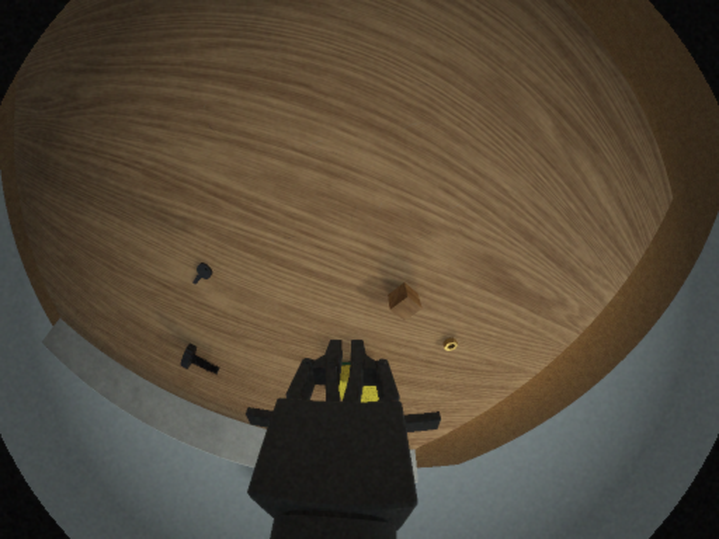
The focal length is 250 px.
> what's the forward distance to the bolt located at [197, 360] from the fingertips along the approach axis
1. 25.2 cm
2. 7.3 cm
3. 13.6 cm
3. 13.6 cm
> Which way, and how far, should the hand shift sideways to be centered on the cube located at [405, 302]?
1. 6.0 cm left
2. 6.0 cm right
2. 6.0 cm right
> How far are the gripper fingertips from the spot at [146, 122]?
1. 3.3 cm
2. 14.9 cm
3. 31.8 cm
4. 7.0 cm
3. 31.8 cm
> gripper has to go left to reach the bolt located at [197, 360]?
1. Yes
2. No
1. Yes
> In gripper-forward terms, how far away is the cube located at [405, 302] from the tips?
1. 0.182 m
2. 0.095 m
2. 0.095 m
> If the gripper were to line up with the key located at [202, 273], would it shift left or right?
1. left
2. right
1. left
